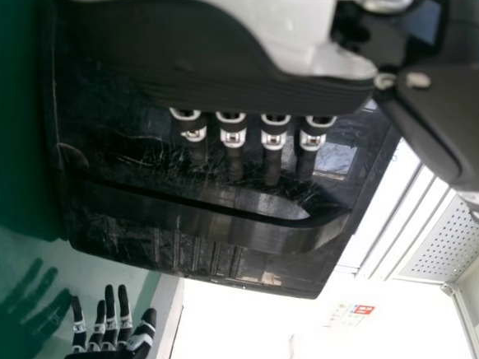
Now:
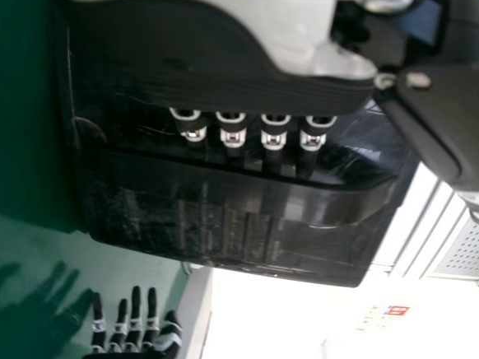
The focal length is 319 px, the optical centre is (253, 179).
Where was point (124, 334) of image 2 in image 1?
[102, 334]
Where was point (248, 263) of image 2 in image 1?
[217, 275]
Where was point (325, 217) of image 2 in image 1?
[285, 247]
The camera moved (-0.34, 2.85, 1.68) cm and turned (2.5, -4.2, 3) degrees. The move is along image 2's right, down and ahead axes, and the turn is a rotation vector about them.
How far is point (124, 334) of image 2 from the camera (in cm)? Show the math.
Same point in image 1: (102, 334)
Lens distortion: too large to triangulate
Depth by eye ≈ 24.1 cm
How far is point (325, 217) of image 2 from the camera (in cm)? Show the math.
Same point in image 1: (285, 247)
Lens distortion: small
With the camera's turn undone = (285, 247) rotated by (-2.5, 4.2, -3) degrees = (313, 260)
Disparity in y = 260 − 217 = 43 px
Pixels from centre = 260 − 179 = 81 px
Depth = (focal length × move down − pixels from centre × move ahead) ÷ disparity = (319 × 2.85 − 81 × 1.68) ÷ 43 = (909.15 − 136.08) ÷ 43 = 773.07 ÷ 43 = 18.0 cm
